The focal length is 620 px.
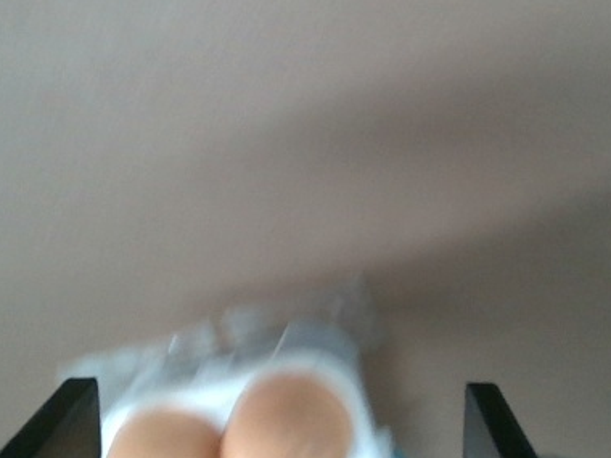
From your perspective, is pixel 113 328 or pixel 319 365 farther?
pixel 113 328

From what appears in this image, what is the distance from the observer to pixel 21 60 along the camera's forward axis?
9.01 inches

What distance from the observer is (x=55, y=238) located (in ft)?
0.810

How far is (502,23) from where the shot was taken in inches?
8.36

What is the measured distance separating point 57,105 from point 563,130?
0.188 meters

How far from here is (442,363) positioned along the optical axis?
0.815 ft

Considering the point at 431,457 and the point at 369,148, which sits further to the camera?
the point at 431,457

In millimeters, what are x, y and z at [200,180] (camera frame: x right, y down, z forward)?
(-40, -19, 236)

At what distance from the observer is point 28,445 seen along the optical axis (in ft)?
0.411

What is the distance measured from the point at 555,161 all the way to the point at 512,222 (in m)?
0.028

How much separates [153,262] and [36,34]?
96 mm

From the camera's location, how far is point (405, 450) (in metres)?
0.260

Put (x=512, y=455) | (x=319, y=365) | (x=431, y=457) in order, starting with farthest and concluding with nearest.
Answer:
1. (x=431, y=457)
2. (x=319, y=365)
3. (x=512, y=455)

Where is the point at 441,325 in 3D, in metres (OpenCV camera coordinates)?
(0.053, 0.037, 0.244)

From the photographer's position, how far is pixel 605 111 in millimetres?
218

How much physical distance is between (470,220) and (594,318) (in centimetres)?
6.2

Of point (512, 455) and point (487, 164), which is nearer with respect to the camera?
point (512, 455)

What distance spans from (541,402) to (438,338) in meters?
0.049

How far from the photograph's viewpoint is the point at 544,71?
0.707 ft

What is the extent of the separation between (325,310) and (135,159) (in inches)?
3.65

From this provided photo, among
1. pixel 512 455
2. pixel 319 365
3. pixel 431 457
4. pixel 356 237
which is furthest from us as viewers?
pixel 431 457

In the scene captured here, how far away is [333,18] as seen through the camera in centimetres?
21.6

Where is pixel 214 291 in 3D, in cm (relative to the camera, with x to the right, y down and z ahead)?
(-3.5, 2.4, 24.8)
